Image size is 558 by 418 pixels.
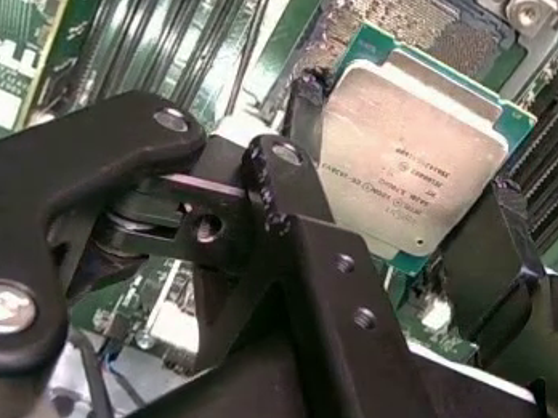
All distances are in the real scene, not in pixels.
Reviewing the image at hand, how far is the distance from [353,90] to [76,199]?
0.229 feet

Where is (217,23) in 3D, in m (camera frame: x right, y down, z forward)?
(-0.017, -0.051, 0.177)

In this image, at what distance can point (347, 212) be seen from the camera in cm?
15.1

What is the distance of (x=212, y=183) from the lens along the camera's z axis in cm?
10.9

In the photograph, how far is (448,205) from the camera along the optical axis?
0.15 metres

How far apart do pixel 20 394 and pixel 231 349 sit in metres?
0.04

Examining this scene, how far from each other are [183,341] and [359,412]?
113mm

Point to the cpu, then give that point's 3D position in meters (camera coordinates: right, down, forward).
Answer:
(411,157), at (0.030, -0.012, 0.141)

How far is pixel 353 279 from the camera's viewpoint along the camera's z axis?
0.09 metres

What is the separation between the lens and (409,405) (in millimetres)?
69

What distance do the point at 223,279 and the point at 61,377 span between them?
0.652 ft

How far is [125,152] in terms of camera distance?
0.10 m

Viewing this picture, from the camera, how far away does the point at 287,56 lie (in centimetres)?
18.0

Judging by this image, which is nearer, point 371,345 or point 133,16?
point 371,345

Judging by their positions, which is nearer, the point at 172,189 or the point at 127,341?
the point at 172,189

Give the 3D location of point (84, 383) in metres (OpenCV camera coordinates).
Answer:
(-0.083, 0.076, 0.286)

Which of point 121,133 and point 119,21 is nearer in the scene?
point 121,133

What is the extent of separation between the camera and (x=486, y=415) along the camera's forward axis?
3.28 inches
